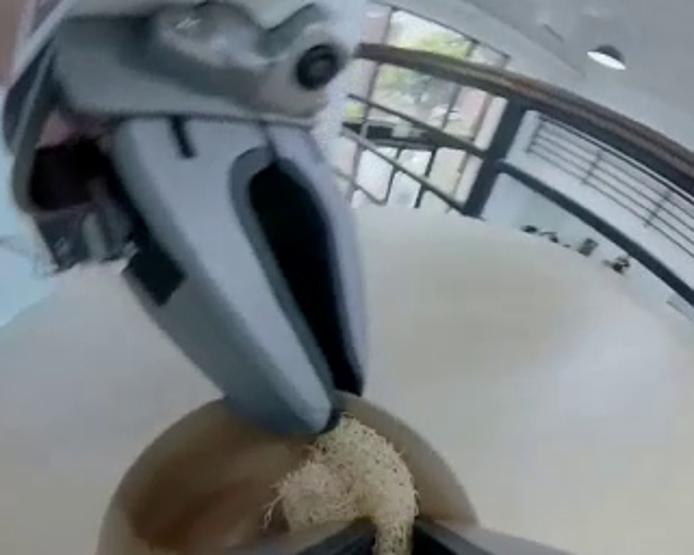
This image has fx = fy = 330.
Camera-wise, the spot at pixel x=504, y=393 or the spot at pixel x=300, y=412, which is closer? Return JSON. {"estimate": "spot at pixel x=300, y=412"}
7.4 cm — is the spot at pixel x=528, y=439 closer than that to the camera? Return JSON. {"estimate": false}
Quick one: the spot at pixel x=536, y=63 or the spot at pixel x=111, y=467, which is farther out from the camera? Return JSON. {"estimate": "spot at pixel x=536, y=63"}
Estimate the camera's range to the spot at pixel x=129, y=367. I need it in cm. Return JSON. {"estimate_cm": 18.2}
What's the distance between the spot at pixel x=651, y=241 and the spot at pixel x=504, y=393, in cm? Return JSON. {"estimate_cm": 474.3}
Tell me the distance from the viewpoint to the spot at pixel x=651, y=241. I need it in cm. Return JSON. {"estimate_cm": 312.4}
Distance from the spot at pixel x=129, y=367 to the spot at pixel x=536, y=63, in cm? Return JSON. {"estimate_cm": 512.6}
